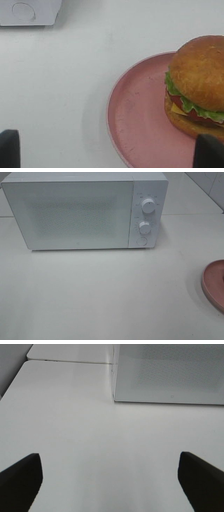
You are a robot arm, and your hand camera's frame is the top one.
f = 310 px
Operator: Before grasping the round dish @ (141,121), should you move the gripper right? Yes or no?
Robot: yes
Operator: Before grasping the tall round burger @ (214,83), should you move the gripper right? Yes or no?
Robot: yes
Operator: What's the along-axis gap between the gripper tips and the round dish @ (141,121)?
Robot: approximately 25.1 centimetres
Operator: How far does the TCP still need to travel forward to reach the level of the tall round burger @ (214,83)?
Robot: approximately 19.7 centimetres
